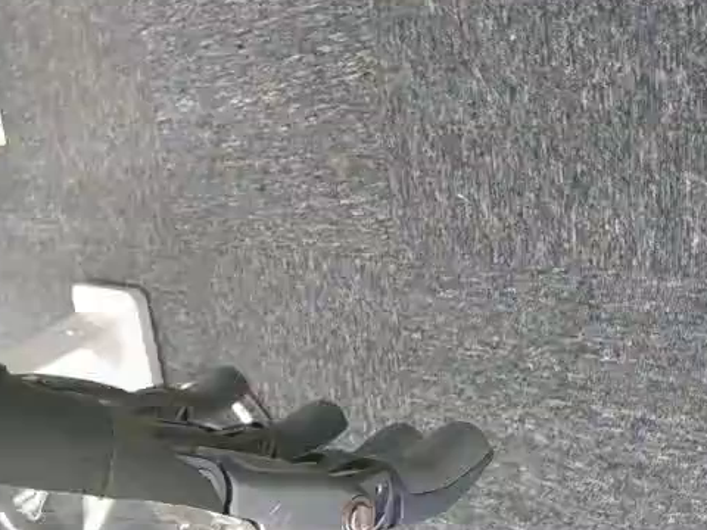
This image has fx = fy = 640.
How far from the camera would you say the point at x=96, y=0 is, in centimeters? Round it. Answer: 88
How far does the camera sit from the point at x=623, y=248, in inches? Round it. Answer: 22
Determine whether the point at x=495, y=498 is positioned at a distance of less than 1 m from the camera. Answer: yes
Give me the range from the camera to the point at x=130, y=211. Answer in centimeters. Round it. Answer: 97
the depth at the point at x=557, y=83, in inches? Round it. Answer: 22
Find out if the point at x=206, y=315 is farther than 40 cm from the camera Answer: yes
